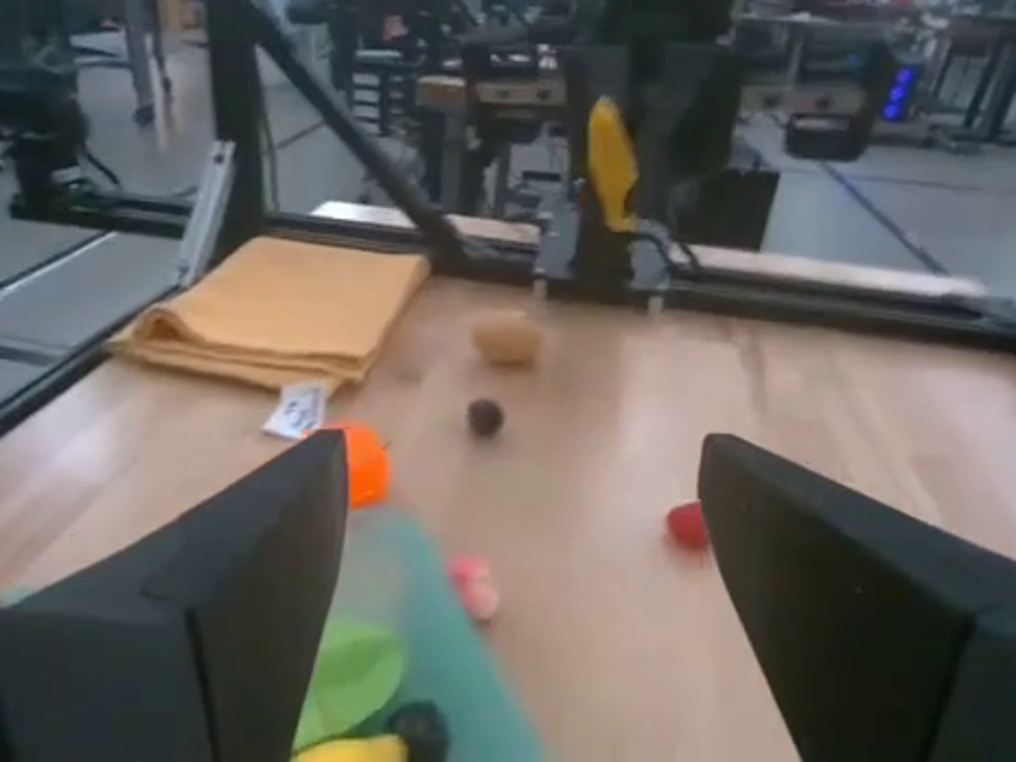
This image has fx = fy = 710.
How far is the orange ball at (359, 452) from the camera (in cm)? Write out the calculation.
Actual size ≈ 4.8 cm
Edges: (350, 423), (375, 502)
Size in the image = √((375 − 350)² + (502 − 423)²) = 83 px
Depth = focal length × actual size ÷ size in the image = 710 × 4.8 ÷ 83 = 41.1 cm
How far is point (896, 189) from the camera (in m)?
4.151
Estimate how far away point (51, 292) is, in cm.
249.4
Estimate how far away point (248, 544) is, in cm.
7.2
